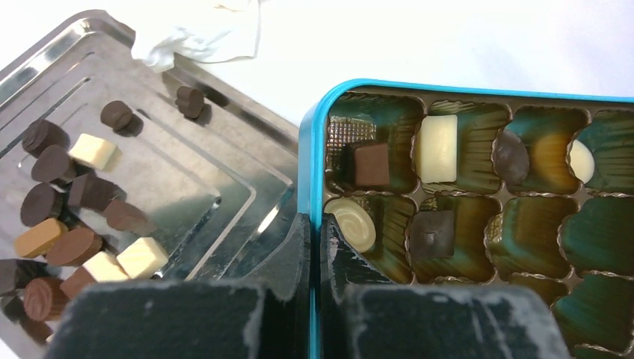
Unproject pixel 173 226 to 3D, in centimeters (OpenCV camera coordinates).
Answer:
(-12.3, 3.9, 26.7)

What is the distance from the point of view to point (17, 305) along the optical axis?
0.796 ft

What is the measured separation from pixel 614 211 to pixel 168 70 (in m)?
0.36

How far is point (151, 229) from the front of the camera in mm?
266

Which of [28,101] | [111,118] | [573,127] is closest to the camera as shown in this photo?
[573,127]

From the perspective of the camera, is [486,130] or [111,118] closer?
[486,130]

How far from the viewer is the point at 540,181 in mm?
179

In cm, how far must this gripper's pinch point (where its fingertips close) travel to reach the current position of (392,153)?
5.6

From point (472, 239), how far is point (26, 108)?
40.6 centimetres

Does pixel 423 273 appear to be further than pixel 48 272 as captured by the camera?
No

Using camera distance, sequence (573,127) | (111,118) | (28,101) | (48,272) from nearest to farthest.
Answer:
(573,127), (48,272), (111,118), (28,101)

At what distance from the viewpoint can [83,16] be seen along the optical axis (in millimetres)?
338

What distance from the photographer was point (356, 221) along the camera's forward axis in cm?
16.6

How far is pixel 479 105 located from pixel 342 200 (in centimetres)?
8.2

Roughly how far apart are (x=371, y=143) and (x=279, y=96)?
6.61 inches

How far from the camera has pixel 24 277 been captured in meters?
0.24

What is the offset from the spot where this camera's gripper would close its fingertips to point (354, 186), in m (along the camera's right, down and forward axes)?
(0.019, -0.015, 0.019)

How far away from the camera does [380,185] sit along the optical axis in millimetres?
172

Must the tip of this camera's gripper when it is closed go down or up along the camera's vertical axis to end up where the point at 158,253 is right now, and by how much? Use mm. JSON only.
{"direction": "down", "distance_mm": 38}

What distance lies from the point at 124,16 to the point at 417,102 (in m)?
0.33

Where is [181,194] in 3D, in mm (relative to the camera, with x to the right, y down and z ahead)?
(-121, 12, 277)

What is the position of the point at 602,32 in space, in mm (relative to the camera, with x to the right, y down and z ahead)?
(289, -152, 329)

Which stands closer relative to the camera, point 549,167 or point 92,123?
point 549,167

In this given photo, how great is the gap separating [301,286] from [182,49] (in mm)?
303

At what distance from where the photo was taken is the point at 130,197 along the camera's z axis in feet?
0.91

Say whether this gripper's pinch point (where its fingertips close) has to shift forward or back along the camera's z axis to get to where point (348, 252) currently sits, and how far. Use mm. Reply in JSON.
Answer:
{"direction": "back", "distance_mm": 52}

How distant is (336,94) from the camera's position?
5.22 inches
